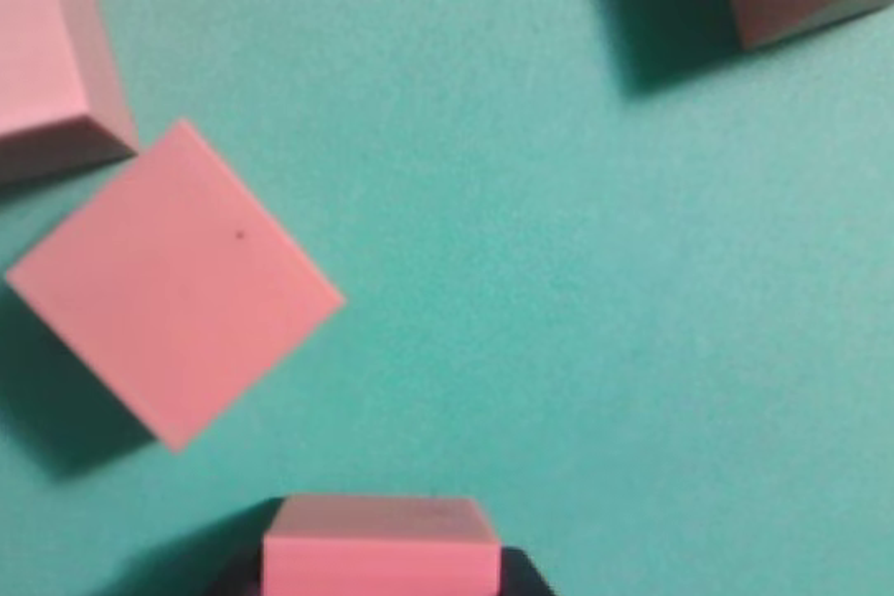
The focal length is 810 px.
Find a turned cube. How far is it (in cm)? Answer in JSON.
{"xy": [174, 281], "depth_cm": 10.1}
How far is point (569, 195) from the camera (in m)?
0.13
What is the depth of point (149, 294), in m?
0.10
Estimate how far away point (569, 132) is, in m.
0.13
